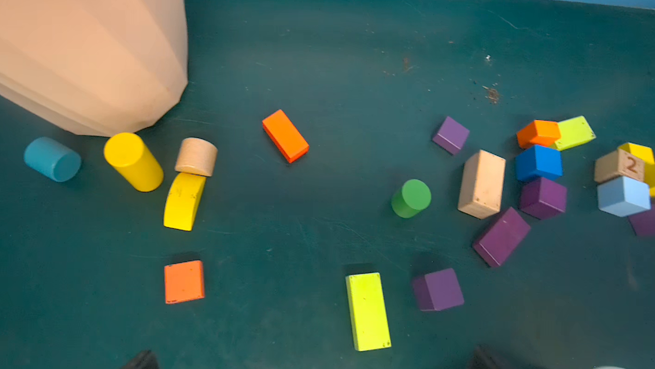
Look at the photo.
Robot, how far up or down in your own frame do you need to shift to line up with the flowerpot seen at (66,36)? Tell me briefly.
=> Just 7.5 centimeters up.
left or right to line up w/ the flowerpot seen at (66,36)? Tell me briefly.
=> Left, as far as I can tell.
how far ahead along the gripper direction is the flowerpot seen at (66,36)
Tell me briefly.
=> 13.8 centimeters or so.
